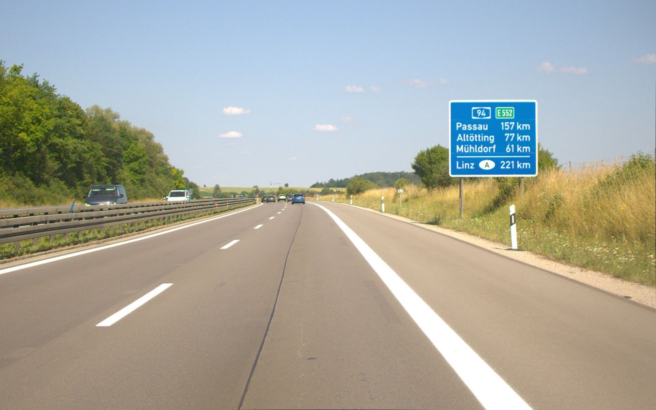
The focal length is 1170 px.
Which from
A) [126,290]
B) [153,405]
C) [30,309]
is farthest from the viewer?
[126,290]

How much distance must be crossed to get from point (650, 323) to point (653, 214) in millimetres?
13840

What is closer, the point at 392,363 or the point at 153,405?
the point at 153,405

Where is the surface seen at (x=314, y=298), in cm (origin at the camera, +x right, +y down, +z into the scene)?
(-16, 131, 1592)

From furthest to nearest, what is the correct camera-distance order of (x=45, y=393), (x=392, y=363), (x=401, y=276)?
(x=401, y=276)
(x=392, y=363)
(x=45, y=393)

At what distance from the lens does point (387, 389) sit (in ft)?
28.9

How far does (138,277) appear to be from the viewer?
19817mm

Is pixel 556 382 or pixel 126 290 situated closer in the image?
pixel 556 382

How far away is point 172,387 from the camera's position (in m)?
8.84

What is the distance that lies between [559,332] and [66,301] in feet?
23.0

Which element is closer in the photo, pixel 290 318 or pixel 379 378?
pixel 379 378

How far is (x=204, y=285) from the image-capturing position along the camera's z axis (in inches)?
709

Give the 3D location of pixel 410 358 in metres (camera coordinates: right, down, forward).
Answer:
(0.73, 1.36, 10.18)

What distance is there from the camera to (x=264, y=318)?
13.7 meters

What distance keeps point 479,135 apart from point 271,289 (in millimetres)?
30096

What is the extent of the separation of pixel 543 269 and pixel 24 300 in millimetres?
9088

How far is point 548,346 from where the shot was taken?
36.4 feet

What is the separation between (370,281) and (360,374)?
9122 mm

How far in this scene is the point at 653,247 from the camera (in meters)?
23.6

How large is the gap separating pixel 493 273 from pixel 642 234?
7740 mm

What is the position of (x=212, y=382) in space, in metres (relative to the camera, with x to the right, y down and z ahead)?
(-0.88, 1.40, 9.11)

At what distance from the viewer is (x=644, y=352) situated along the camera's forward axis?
35.0ft

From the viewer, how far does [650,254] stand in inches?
918
